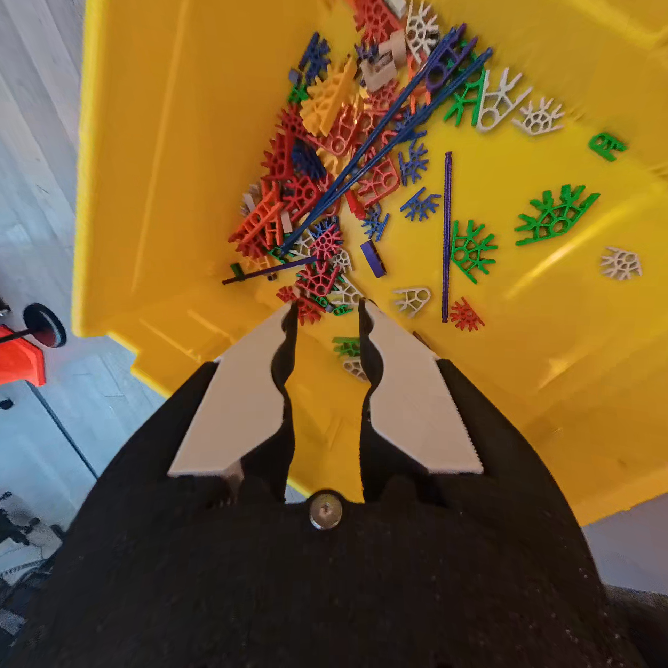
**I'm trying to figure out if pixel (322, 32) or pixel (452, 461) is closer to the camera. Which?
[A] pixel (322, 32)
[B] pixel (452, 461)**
B

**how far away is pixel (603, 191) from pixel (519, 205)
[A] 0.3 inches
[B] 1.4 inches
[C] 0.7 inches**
B

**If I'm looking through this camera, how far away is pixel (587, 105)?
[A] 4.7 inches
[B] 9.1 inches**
A

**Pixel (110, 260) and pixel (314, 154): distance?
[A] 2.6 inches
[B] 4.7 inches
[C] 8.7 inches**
B

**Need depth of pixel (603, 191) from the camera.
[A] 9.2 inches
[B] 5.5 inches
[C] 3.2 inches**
B

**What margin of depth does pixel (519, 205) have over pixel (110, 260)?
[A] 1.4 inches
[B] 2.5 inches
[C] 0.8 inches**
C

